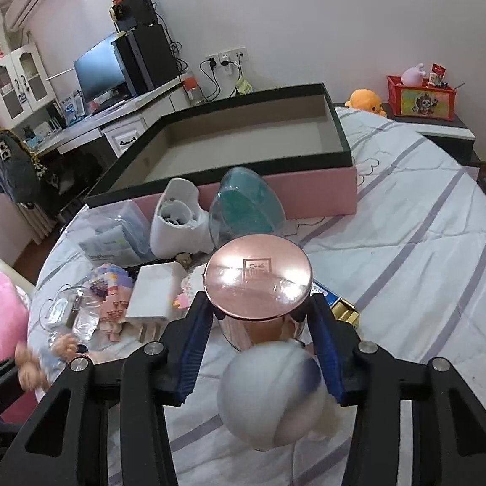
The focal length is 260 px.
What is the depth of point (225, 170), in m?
0.199
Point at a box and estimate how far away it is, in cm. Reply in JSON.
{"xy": [432, 103], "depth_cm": 88.7}
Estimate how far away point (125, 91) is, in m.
1.331
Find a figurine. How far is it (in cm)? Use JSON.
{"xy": [411, 78], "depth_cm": 88.1}
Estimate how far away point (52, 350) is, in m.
0.126
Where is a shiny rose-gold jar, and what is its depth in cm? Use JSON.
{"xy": [257, 279], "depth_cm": 11.4}
